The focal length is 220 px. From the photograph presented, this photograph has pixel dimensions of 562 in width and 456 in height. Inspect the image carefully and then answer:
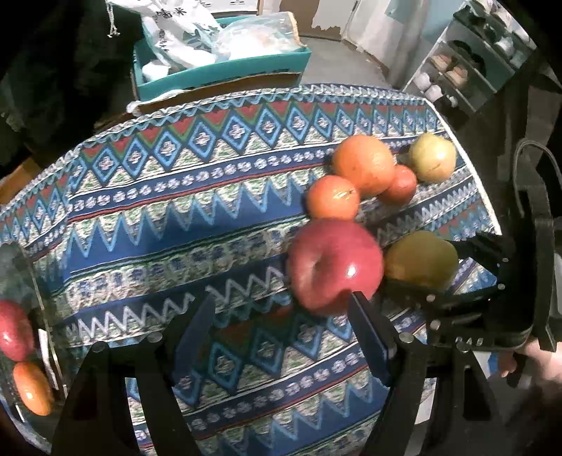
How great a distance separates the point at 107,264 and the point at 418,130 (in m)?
0.46

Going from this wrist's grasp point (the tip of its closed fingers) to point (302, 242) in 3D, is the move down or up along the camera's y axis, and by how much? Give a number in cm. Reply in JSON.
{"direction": "up", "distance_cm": 3.0}

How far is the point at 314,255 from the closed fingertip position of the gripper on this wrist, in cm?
3.5

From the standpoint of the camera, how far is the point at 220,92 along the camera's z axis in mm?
332

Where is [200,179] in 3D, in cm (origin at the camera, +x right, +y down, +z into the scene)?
(-7.5, -5.4, 19.0)

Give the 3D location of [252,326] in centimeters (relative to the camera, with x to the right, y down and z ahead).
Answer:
(-2.2, 7.3, 16.3)

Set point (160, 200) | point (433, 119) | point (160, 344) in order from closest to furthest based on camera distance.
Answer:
1. point (160, 344)
2. point (160, 200)
3. point (433, 119)

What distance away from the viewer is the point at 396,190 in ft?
0.67

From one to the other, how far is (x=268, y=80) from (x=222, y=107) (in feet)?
0.81

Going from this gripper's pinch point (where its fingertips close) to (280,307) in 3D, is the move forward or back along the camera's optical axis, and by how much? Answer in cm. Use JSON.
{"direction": "forward", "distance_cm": 4.4}

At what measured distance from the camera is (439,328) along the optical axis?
104mm

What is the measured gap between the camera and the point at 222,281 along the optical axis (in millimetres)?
169

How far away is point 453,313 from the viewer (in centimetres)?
10.2

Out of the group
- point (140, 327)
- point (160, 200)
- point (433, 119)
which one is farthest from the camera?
point (433, 119)

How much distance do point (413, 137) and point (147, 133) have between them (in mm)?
377

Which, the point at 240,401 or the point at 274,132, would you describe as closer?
the point at 240,401

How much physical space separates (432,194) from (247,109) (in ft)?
0.90

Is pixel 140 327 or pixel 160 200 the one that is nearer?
pixel 140 327

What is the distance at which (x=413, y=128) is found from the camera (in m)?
0.28

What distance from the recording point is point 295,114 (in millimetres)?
220

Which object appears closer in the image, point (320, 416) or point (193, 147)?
point (320, 416)

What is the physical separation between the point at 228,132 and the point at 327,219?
13.9cm

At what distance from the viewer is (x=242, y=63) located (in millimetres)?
290

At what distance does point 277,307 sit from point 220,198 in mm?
109

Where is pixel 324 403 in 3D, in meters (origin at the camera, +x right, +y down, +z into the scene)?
(0.039, 0.145, 0.144)

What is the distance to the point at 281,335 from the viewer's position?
16.6 centimetres

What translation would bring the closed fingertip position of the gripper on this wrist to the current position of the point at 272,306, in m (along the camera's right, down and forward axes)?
(-0.006, 0.023, 0.043)
